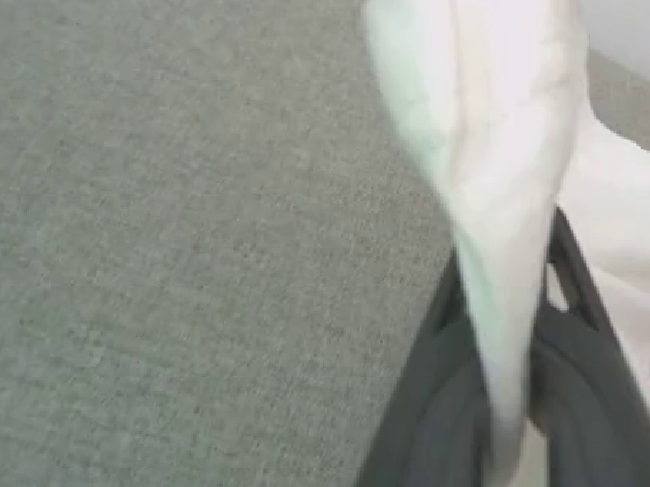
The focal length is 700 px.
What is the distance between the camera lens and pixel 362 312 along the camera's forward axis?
0.236m

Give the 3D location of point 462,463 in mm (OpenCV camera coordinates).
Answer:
(12, 20, 66)

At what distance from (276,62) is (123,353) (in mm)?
129

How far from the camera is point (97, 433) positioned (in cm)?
20.1

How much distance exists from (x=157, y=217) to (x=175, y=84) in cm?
5.7

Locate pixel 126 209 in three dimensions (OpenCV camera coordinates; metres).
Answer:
(-0.056, -0.011, 0.234)

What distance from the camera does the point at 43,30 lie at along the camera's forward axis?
0.869 feet

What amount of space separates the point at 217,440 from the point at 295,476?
22mm

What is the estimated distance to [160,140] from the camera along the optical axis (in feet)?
0.825

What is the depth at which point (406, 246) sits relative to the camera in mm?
255

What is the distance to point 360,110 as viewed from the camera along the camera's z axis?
288 mm

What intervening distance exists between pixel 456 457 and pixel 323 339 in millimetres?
163

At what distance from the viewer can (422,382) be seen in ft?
0.248

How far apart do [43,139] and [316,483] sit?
0.421 ft

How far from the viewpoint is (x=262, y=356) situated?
22.1cm

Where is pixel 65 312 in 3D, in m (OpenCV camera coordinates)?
(-0.064, 0.016, 0.214)

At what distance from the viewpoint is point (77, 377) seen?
20.7 centimetres
